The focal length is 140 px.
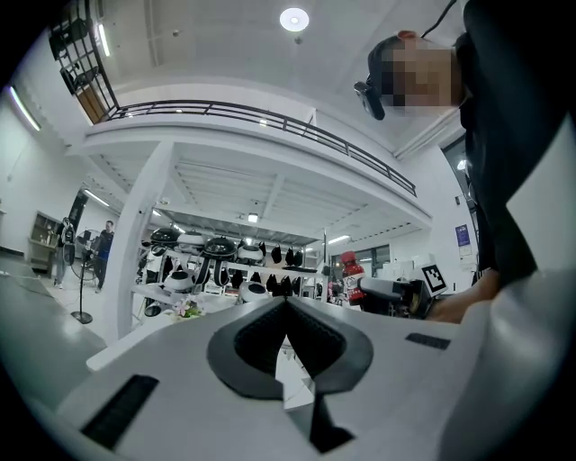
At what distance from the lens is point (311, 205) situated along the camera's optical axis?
276.6 centimetres

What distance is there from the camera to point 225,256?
3.482 ft

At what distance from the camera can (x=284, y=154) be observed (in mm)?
1486

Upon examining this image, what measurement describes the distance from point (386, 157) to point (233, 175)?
13.000 ft

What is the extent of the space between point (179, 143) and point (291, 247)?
1.878 m

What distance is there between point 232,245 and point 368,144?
395.2cm

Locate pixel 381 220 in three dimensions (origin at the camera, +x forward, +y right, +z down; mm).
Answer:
(3012, 2381, -246)

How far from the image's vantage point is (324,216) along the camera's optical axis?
3205 millimetres

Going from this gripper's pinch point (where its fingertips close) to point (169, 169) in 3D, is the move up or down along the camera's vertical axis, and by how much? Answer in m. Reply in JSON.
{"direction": "up", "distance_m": 0.723}

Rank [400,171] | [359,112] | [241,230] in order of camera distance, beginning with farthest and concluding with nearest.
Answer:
1. [400,171]
2. [359,112]
3. [241,230]

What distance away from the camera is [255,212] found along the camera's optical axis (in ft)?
10.863

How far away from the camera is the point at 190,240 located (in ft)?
3.358

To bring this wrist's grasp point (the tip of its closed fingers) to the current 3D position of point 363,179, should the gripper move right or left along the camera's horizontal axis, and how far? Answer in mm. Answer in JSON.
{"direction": "right", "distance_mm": 1155}

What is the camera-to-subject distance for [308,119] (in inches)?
114.95

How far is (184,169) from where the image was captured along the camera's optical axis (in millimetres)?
1881

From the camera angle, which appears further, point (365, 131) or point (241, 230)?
point (365, 131)

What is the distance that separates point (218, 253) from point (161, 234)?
624mm

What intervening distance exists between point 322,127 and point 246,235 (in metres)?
2.828

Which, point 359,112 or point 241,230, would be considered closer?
point 241,230

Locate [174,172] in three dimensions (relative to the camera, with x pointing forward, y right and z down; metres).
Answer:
(1.865, -1.918, -0.992)

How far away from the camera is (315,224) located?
3702mm

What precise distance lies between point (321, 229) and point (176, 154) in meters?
3.741

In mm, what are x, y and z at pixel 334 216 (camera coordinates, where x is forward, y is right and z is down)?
(3167, 1164, -323)

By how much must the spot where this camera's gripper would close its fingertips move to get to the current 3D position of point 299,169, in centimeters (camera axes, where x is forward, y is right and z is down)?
(150.7, 16.0, -80.5)

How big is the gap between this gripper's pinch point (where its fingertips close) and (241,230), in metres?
1.599

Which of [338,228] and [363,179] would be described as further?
[338,228]

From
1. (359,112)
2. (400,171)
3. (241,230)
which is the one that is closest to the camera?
(241,230)
